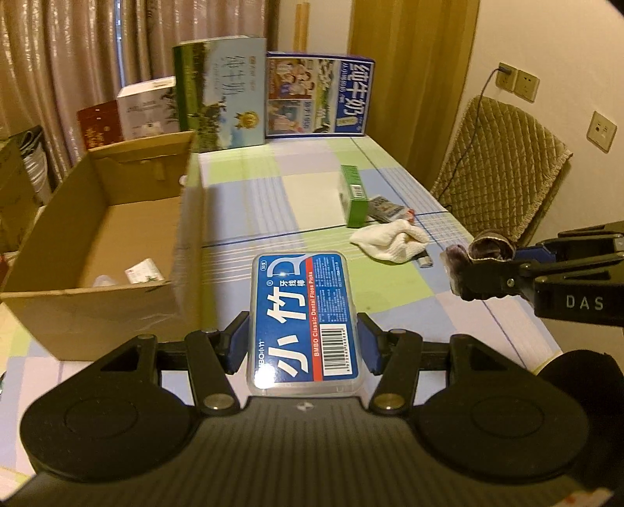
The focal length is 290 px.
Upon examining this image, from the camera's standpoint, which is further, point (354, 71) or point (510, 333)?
point (354, 71)

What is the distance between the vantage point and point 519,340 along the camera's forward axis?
31.8 centimetres

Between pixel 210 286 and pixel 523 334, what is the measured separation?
45.6cm

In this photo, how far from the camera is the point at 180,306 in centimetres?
23.0

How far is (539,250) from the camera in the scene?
0.502 ft

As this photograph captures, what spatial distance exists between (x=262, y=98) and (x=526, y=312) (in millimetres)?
682

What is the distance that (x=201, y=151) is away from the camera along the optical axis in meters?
0.643

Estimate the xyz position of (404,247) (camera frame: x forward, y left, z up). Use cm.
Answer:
(40.5, -14.4, 0.0)

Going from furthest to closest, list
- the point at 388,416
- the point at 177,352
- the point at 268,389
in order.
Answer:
1. the point at 268,389
2. the point at 177,352
3. the point at 388,416

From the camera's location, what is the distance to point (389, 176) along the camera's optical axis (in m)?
0.616

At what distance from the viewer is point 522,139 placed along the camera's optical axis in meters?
0.651

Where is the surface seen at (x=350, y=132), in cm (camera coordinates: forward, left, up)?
(75.7, -12.7, 31.8)

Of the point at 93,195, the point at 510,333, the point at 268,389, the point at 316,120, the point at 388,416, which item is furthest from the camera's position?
the point at 316,120

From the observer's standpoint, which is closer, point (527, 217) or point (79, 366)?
point (79, 366)

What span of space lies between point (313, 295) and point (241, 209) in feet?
1.246

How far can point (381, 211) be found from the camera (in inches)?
18.80

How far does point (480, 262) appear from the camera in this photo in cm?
16.5

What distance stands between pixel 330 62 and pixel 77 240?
660 mm

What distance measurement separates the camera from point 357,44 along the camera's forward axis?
2.200 feet

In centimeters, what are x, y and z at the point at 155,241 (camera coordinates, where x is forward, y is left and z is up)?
(42.2, 23.9, 0.9)

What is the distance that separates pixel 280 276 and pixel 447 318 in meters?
0.296

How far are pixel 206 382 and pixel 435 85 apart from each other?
108.8cm

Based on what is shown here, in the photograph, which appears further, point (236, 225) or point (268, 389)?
point (236, 225)
